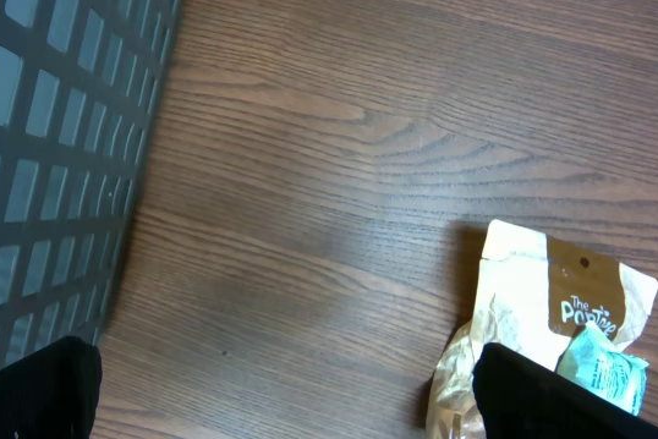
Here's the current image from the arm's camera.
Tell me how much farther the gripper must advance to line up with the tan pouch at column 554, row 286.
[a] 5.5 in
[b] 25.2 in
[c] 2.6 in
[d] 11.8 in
a

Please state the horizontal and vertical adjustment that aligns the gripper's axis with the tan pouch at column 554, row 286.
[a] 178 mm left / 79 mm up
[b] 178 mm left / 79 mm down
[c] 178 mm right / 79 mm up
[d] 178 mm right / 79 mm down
d

